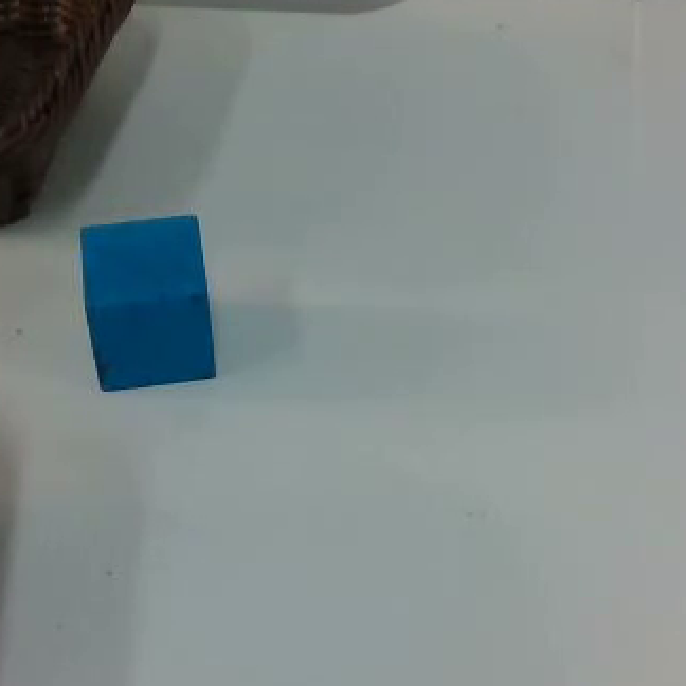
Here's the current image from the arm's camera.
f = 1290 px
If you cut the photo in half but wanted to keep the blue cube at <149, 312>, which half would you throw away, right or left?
Right.

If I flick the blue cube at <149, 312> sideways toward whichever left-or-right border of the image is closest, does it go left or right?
Left.

